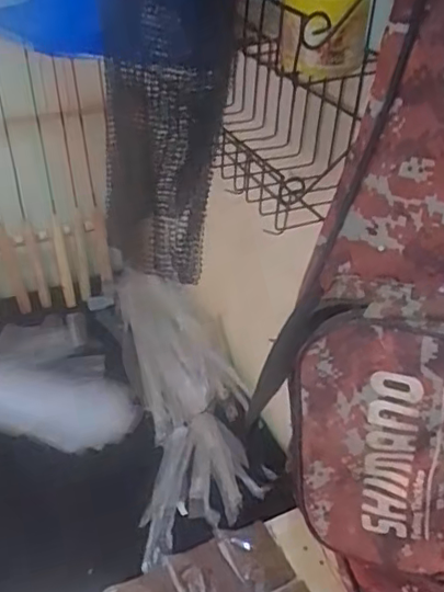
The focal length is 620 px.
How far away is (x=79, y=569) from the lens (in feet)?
3.059

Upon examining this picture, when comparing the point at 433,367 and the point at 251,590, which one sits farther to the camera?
the point at 251,590

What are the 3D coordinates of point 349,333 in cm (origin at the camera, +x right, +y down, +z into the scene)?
(8.3, 2.5, 40.3)

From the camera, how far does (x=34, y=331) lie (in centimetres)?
105.9

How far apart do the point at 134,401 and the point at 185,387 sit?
0.298 ft

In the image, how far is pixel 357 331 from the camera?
15.74 inches

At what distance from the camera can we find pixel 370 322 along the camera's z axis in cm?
39.5

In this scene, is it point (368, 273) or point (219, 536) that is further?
point (219, 536)

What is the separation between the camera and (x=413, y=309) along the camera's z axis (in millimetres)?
383

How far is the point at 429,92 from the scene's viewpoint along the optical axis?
1.118 ft

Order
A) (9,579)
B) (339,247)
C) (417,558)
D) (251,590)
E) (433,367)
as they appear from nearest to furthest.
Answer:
(433,367) → (339,247) → (417,558) → (251,590) → (9,579)

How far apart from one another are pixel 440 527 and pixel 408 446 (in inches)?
3.00

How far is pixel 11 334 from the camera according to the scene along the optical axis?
3.443ft

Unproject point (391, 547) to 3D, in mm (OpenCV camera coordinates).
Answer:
(126, 187, 462)

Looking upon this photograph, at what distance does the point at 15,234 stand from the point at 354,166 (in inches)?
29.98

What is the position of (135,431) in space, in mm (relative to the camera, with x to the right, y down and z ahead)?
(-124, 194, 893)

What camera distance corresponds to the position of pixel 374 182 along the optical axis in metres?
0.377

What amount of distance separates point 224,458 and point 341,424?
1.378 feet

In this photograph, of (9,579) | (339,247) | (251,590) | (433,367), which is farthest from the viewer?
(9,579)

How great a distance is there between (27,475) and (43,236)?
38.6 centimetres

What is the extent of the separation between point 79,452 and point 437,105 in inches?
28.11

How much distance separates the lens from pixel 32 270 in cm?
111.1

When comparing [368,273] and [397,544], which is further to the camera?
[397,544]
